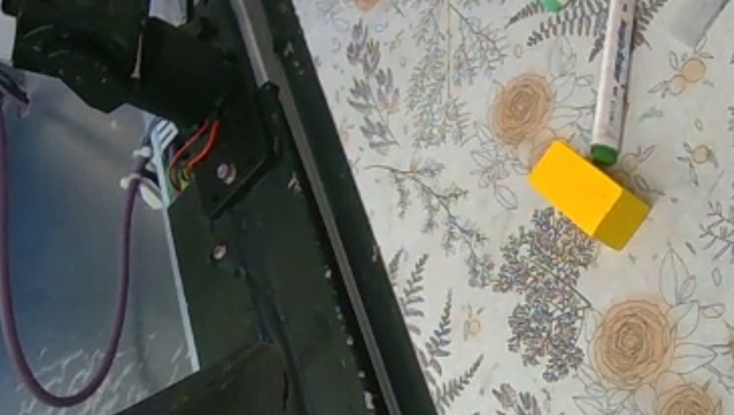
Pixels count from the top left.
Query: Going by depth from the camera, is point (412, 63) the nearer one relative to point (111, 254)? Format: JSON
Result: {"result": true}
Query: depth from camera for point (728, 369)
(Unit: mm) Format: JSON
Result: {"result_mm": 325}
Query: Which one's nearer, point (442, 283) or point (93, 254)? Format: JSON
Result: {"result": "point (442, 283)"}
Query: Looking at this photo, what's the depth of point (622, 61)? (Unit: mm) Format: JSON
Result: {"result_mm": 406}
